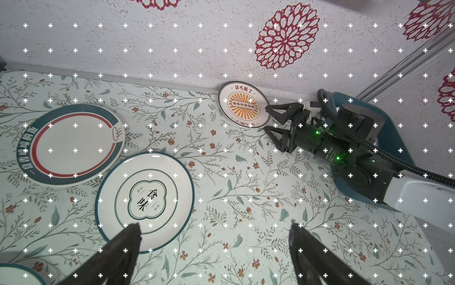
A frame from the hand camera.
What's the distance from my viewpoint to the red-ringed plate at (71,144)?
33.4 cm
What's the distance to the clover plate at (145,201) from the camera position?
31.9 cm
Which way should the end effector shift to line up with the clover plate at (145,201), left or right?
Left
